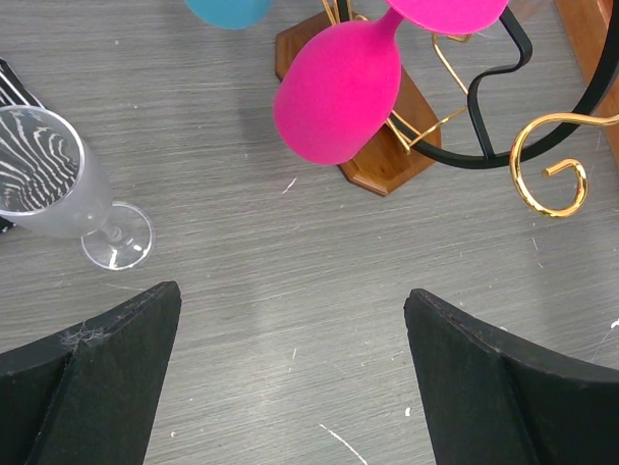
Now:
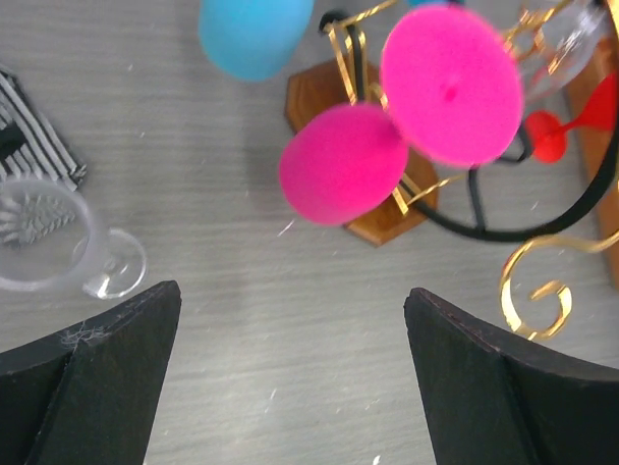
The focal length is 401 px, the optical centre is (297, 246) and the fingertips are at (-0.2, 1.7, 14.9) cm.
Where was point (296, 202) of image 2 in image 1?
[292, 142]
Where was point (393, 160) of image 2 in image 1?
[387, 66]
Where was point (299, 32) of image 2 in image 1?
out of view
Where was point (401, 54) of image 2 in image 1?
out of view
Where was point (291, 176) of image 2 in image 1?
[285, 116]
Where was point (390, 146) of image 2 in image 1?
[379, 49]
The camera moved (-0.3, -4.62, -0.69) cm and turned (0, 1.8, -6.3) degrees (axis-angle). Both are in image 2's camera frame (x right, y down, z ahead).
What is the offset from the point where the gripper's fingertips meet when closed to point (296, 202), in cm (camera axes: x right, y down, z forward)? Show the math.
Same point in image 1: (292, 142)
Lens distortion: small
Without the rotation = (292, 142) rotated by (0, -1.8, 6.3) degrees = (291, 141)
Parallax in y = 141 - 202 = -61 px
Pixels from centre = 141 - 246 = -105 px
Depth = (focal length · move down - pixels from centre · move ahead) / parallax = (401 · (-4.62) - (-105) · (-0.69)) / (-61) = (-1852.62 - 72.45) / (-61) = -1925.07 / (-61) = 31.6 cm
Right of the camera = (x - centre x) · depth / focal length = (296 - 297) · 31.6 / 401 = -0.1 cm
Down from the camera = (y - centre y) · depth / focal length = (202 - 246) · 31.6 / 401 = -3.5 cm
From the fingertips = (right, down, depth) - fingertips = (-0.1, -3.5, 31.6) - (-0.2, 1.7, 14.9) = (0.1, -5.2, 16.7) cm
Would the fingertips close on that exact spot? no
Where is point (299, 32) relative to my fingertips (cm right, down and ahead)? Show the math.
Same point in image 1: out of view, so can't triangulate
Depth by eye ≈ 28.4 cm
Right of the camera = (x - centre x) · depth / focal length = (299 - 297) · 28.4 / 401 = 0.1 cm
Down from the camera = (y - centre y) · depth / focal length = (32 - 246) · 28.4 / 401 = -15.2 cm
From the fingertips = (right, down, depth) - fingertips = (0.1, -15.2, 28.4) - (-0.2, 1.7, 14.9) = (0.3, -16.9, 13.5) cm
Would the fingertips close on that exact spot? no
